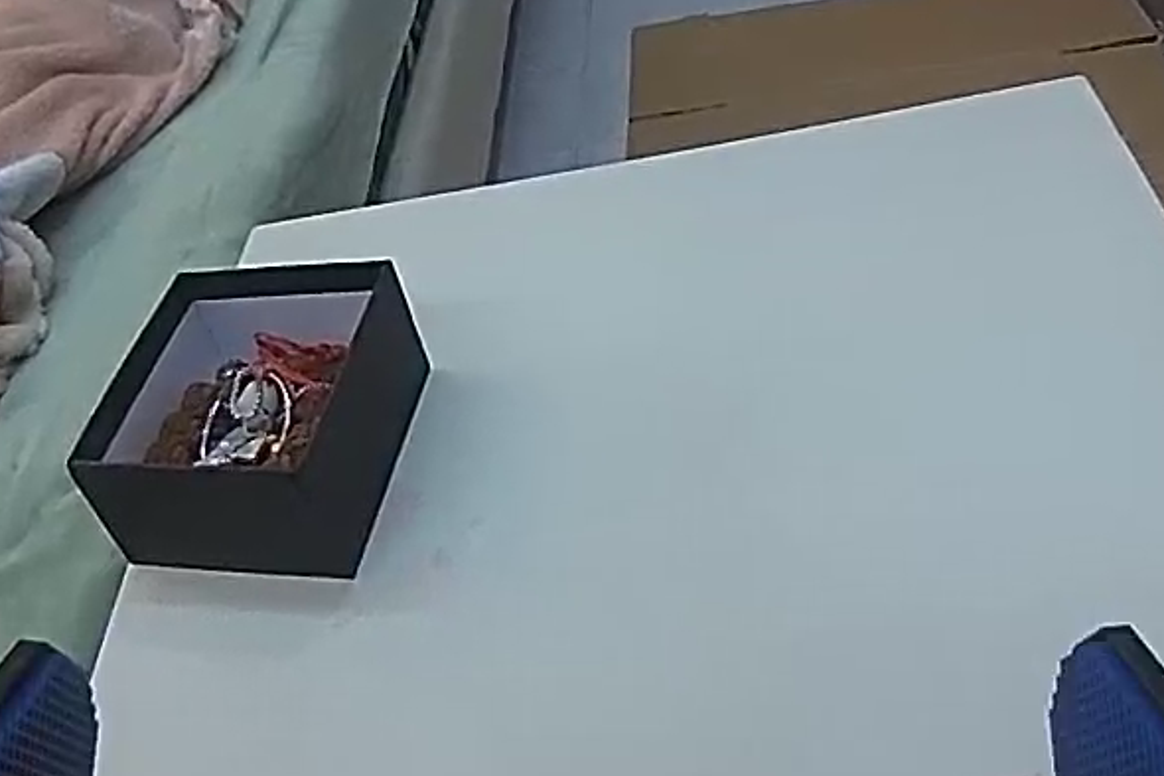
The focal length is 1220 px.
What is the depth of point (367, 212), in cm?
63.3
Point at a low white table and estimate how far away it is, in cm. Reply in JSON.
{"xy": [768, 520], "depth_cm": 41.8}
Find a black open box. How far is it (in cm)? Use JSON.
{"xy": [255, 498], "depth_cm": 42.0}
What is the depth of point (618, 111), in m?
1.54
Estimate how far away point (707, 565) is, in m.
0.41
